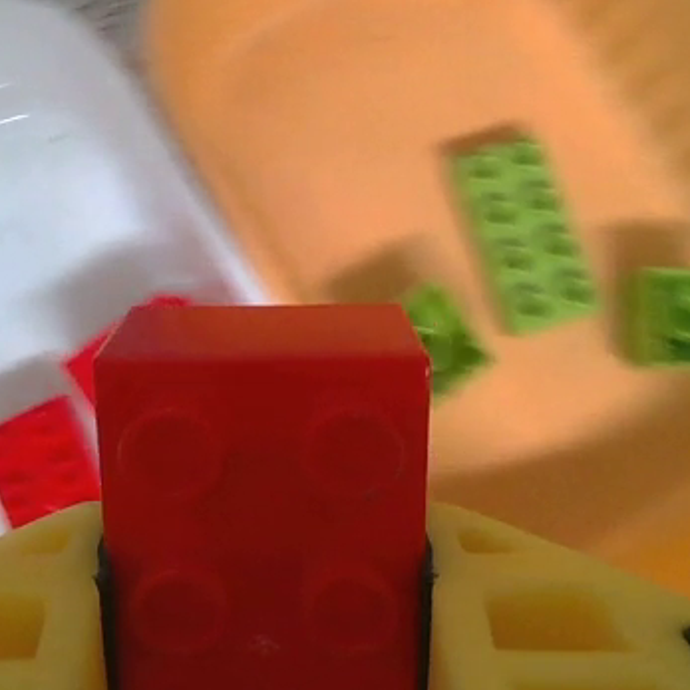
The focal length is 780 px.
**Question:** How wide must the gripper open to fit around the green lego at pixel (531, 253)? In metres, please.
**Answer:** ~0.030 m

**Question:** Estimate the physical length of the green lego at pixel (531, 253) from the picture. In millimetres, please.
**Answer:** ~64 mm

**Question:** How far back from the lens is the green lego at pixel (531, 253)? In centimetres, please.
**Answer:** ~25.8 cm

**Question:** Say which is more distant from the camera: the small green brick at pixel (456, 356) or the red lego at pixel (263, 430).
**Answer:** the small green brick

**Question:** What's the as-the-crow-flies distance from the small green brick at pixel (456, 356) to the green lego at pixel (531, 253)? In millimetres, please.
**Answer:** ~47 mm

